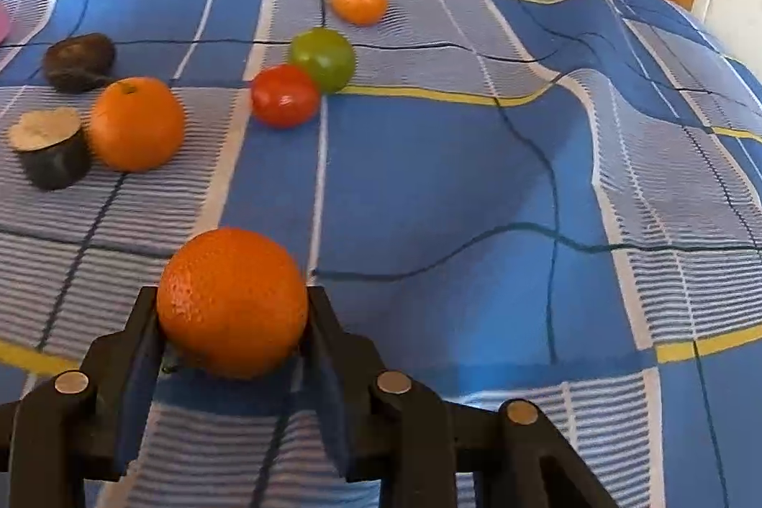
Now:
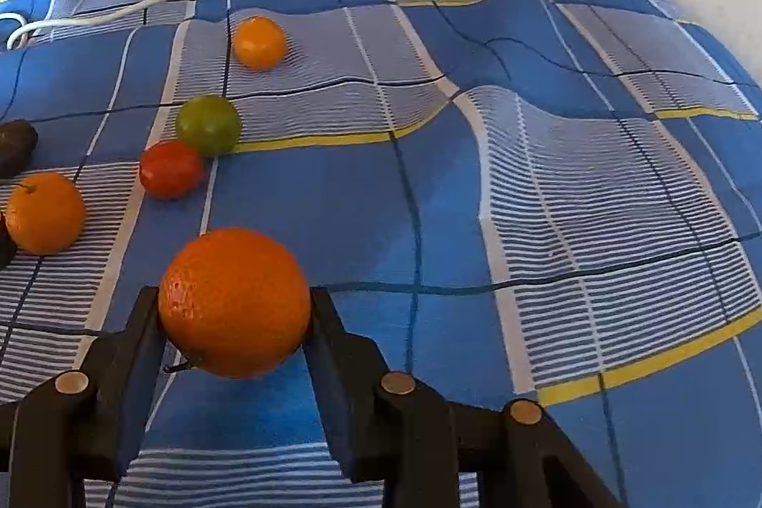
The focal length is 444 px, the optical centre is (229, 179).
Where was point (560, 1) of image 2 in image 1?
[626, 17]
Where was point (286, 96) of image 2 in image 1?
[388, 50]
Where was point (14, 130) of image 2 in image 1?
[91, 43]
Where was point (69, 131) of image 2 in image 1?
[150, 55]
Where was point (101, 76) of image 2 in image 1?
[186, 9]
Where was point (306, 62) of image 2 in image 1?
[406, 24]
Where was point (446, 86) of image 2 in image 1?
[539, 70]
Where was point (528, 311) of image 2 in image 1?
[639, 273]
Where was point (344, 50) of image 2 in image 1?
[439, 20]
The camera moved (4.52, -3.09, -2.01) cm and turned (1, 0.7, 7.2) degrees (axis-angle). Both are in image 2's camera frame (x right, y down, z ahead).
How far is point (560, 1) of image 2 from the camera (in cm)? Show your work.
In image 1: (626, 17)
Lens distortion: too large to triangulate
Depth ≈ 28.8 cm
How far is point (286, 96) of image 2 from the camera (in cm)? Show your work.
In image 1: (388, 50)
Lens distortion: too large to triangulate
Depth ≈ 25.6 cm
